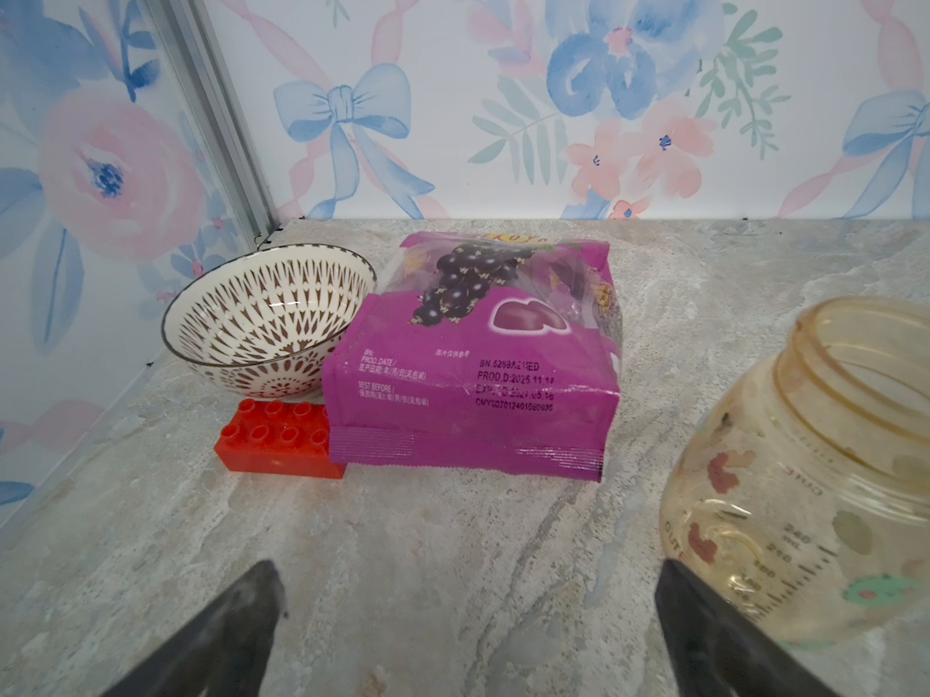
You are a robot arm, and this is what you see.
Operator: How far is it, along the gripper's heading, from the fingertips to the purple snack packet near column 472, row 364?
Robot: about 0.086 meters
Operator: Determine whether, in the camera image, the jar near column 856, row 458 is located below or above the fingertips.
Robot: above
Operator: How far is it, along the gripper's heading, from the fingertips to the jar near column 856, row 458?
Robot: about 0.015 meters
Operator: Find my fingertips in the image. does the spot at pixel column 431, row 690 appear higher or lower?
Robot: lower
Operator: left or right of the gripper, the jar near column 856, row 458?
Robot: right
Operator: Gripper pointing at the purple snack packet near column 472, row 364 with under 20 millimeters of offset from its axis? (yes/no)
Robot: yes
